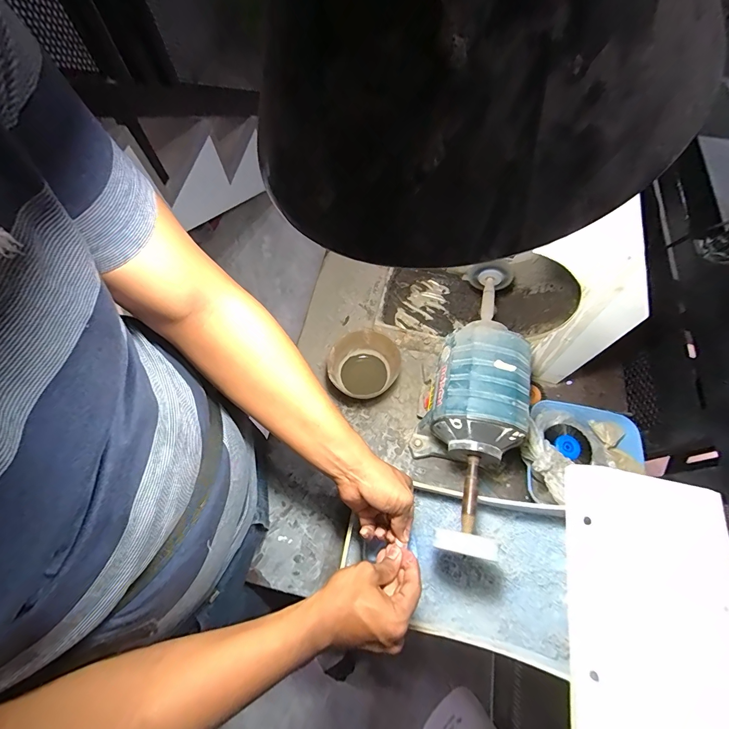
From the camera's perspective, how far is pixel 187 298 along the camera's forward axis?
0.337m

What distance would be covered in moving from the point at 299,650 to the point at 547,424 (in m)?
0.488

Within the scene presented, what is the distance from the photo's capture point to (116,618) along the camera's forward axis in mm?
292

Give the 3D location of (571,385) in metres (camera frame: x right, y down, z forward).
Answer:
(0.386, 0.039, 0.676)

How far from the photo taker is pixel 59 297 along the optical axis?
8.30 inches

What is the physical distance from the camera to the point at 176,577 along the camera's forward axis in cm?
31.7

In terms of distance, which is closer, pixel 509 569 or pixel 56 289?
pixel 56 289

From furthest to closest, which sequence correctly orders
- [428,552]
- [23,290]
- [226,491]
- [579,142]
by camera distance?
[428,552], [226,491], [23,290], [579,142]

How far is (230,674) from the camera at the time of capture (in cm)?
30.5

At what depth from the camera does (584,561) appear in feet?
0.937

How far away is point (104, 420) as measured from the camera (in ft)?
0.807

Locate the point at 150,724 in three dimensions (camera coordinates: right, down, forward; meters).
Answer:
(-0.160, 0.269, 0.271)

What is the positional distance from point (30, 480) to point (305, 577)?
0.443m

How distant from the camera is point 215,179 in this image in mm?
1140

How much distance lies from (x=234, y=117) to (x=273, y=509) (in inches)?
54.47

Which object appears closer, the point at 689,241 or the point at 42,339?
the point at 42,339

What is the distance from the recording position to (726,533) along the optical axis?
27.4 cm

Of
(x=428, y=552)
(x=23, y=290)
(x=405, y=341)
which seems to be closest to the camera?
(x=23, y=290)

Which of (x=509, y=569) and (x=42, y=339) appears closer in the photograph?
(x=42, y=339)

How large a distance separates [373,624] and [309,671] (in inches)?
38.28

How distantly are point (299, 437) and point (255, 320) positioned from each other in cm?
13.8

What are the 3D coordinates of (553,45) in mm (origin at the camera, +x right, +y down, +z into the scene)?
(44, -74, 84)

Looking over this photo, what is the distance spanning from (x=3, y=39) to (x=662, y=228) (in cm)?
82.1
